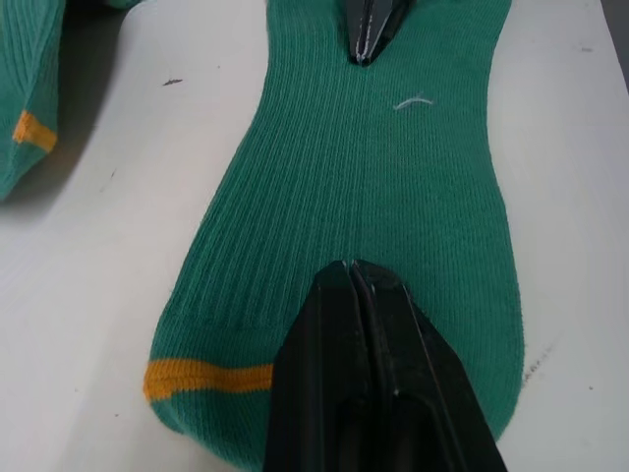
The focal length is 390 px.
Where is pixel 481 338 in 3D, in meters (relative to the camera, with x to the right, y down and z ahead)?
(0.038, 0.023, 0.087)

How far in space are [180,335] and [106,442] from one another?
0.089ft

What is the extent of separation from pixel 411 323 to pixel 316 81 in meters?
0.094

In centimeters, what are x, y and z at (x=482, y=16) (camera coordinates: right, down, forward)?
(6.3, -8.3, 14.4)

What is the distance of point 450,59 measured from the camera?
0.134 meters

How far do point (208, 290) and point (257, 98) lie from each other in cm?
7.5

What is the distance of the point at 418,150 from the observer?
0.116 metres

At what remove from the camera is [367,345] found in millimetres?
67

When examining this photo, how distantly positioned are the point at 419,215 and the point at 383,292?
0.113ft

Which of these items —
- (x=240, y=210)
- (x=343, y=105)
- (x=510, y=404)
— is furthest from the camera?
(x=343, y=105)

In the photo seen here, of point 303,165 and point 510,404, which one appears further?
point 303,165

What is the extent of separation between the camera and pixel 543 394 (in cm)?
9.0

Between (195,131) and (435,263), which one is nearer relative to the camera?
(435,263)

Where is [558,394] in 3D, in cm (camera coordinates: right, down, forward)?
(5.7, 3.7, 8.9)

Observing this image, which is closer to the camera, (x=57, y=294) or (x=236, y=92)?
(x=57, y=294)

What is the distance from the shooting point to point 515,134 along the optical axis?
12.1 centimetres

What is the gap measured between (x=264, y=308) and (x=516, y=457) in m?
0.064

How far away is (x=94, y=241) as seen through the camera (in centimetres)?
10.6

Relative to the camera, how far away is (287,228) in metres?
0.103

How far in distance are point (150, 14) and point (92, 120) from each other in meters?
0.060

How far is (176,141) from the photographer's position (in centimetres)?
12.1

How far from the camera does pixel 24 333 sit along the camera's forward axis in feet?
0.311

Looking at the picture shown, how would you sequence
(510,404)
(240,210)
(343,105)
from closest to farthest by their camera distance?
(510,404), (240,210), (343,105)
